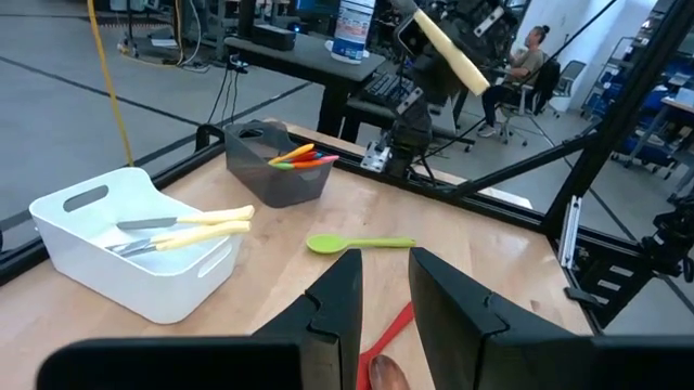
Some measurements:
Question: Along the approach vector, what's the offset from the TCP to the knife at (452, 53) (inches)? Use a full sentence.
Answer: The axial distance from the jaws to the knife at (452, 53) is 13.9 inches.

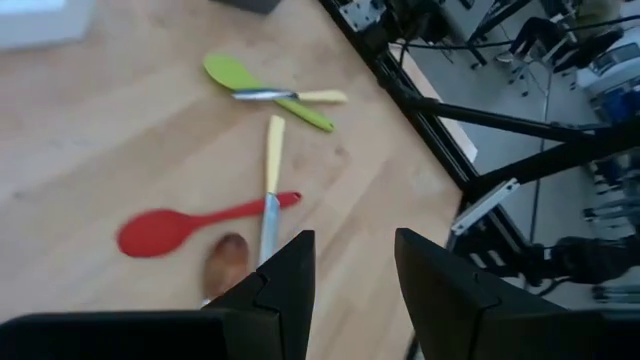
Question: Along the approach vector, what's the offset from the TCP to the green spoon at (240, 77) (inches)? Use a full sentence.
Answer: The axial distance from the jaws to the green spoon at (240, 77) is 13.1 inches.

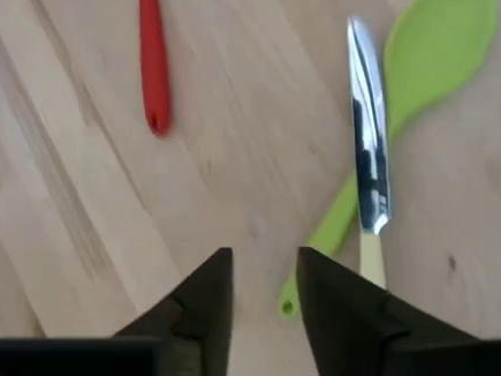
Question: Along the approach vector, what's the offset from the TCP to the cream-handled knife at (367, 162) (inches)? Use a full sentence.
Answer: The axial distance from the jaws to the cream-handled knife at (367, 162) is 3.5 inches.

